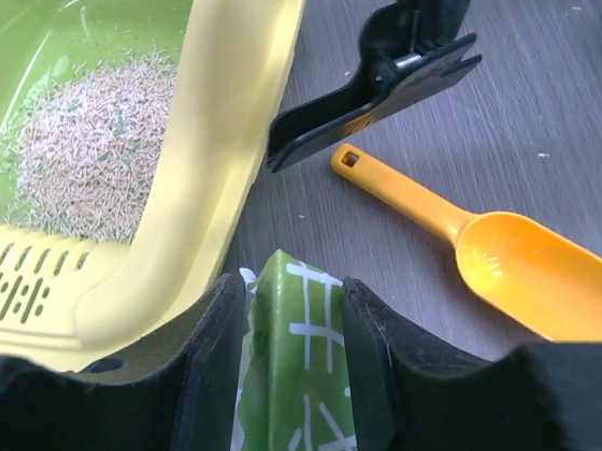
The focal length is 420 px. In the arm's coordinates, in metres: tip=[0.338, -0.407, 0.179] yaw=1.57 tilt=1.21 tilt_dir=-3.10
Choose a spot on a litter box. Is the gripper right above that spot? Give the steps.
Litter box: at (52, 300)
Where the gripper would land: (293, 286)
Error right in the image: about -0.137 m
Error up in the image: about 0.009 m (measured in the arm's xy plane; from this camera angle, the point appears below the landing spot)
Image right, in the arm's axes = (cos(yaw), sin(yaw)) = (cos(1.57), sin(1.57)) = (0.001, 1.000)
Image up, in the arm's axes = (-sin(yaw), cos(yaw)) = (-1.000, 0.001)
Move = error right * image right + error up * image up = -0.137 * (0.001, 1.000) + 0.009 * (-1.000, 0.001) = (-0.009, -0.137) m
New position = tip + move = (0.338, -0.407) + (-0.009, -0.137) = (0.329, -0.544) m
Distance to move = sqrt((-0.009)^2 + (-0.137)^2) = 0.137 m
Lined up (within 0.02 m)? 0.137 >= 0.02, so no
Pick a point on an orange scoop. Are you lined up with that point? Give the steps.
Orange scoop: at (536, 276)
Where the gripper would land: (293, 286)
Error right in the image: about 0.142 m
Error up in the image: about 0.031 m
Image right, in the arm's axes = (cos(yaw), sin(yaw)) = (cos(1.57), sin(1.57)) = (0.001, 1.000)
Image up, in the arm's axes = (-sin(yaw), cos(yaw)) = (-1.000, 0.001)
Move = error right * image right + error up * image up = 0.142 * (0.001, 1.000) + 0.031 * (-1.000, 0.001) = (-0.031, 0.142) m
New position = tip + move = (0.338, -0.407) + (-0.031, 0.142) = (0.307, -0.265) m
Distance to move = sqrt((-0.031)^2 + 0.142^2) = 0.145 m
Lined up (within 0.02 m)? 0.145 >= 0.02, so no
